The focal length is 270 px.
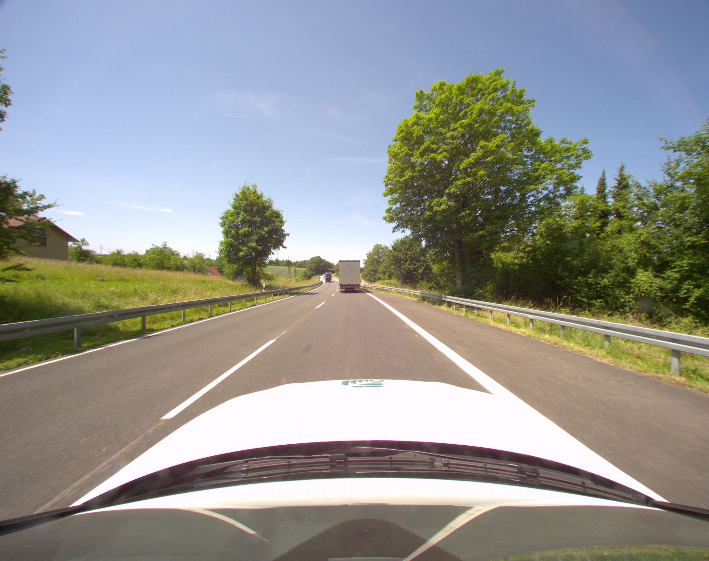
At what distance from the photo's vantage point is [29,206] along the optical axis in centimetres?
882

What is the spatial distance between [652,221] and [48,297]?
25.1 m

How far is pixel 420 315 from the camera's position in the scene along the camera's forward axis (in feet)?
36.2

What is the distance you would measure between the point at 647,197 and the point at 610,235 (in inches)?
205

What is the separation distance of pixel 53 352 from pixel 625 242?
66.3ft

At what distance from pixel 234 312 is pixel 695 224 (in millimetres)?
19702

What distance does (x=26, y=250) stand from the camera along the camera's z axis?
899 centimetres

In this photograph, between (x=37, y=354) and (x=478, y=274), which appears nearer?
(x=37, y=354)

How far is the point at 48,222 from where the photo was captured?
9493 millimetres

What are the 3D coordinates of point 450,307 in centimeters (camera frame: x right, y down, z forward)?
(532, 166, 1557)

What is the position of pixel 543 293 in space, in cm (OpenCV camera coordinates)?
(1284, 100, 1854)

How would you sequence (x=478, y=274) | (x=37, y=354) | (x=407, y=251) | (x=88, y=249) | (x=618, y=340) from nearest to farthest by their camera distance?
1. (x=37, y=354)
2. (x=618, y=340)
3. (x=478, y=274)
4. (x=407, y=251)
5. (x=88, y=249)

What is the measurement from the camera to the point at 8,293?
884cm

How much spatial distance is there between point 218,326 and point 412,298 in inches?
646

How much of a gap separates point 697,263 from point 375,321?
39.1 ft

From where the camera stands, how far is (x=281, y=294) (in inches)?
1081

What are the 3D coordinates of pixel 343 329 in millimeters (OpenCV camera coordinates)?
(-464, 1471, 7784)

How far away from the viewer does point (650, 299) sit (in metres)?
12.1

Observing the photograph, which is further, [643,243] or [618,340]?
[643,243]

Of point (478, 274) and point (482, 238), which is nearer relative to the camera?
point (482, 238)

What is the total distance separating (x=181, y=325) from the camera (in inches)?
351

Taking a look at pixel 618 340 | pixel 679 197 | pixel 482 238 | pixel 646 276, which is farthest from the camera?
pixel 482 238

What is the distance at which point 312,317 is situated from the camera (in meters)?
10.4
